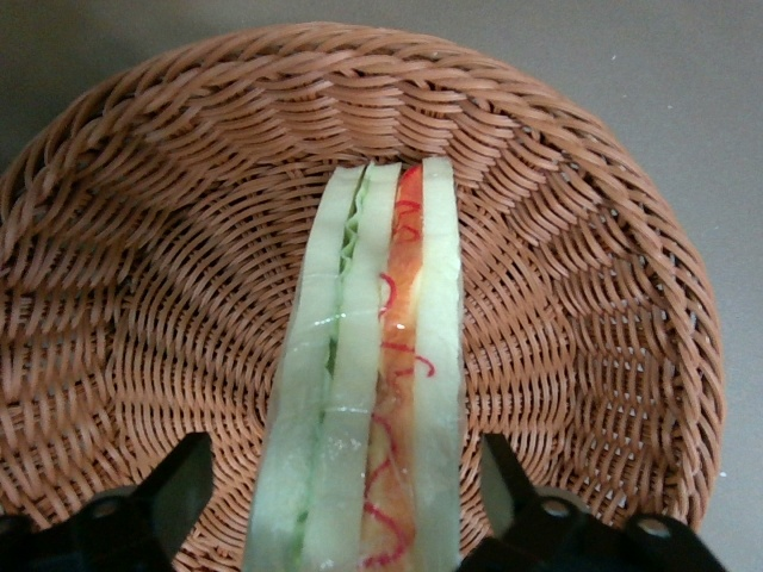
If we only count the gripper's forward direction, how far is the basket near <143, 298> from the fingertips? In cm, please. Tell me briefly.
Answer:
Around 4.9 cm forward.
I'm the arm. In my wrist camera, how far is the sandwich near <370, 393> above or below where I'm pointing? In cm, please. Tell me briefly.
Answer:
A correction of 3.2 cm up.
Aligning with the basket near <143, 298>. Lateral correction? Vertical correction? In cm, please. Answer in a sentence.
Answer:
Adjust 9.5 cm left and 4.2 cm up.
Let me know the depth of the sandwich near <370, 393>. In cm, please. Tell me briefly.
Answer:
12.2 cm or so.
